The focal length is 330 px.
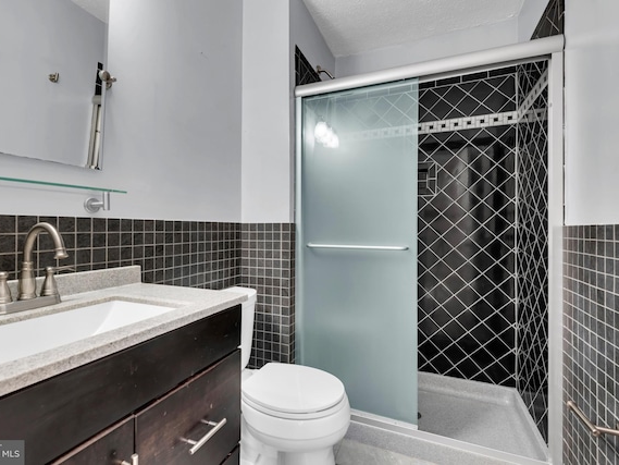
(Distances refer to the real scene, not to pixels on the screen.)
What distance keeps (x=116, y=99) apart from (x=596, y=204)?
1.79 m

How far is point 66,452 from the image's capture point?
520 millimetres

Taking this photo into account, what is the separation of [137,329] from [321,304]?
4.34 feet

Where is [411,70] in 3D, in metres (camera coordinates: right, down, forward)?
(0.51, -0.81, 1.66)

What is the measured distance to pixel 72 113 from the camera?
106 centimetres

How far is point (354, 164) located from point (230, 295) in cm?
108

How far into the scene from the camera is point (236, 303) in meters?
0.98

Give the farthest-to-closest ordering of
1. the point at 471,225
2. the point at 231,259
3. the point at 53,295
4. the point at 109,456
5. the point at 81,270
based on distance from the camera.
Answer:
the point at 471,225 > the point at 231,259 > the point at 81,270 > the point at 53,295 > the point at 109,456

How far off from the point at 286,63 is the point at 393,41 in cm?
108

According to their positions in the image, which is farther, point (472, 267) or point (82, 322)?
point (472, 267)

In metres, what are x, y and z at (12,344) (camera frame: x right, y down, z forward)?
(-0.69, 0.26, 0.73)

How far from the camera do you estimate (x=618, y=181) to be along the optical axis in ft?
3.48

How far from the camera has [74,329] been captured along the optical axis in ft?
2.88

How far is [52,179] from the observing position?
101cm

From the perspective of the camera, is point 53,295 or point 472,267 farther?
point 472,267

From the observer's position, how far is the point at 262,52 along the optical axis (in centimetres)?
193

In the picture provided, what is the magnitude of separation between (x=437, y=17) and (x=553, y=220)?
1560 mm

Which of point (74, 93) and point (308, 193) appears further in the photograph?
point (308, 193)

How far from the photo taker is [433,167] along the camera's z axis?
7.79ft

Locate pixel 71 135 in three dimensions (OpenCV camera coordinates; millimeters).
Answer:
(-793, -322, 1052)

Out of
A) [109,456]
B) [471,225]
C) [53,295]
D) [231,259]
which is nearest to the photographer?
[109,456]

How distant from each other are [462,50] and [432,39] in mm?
236

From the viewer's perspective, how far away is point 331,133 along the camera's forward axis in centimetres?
186
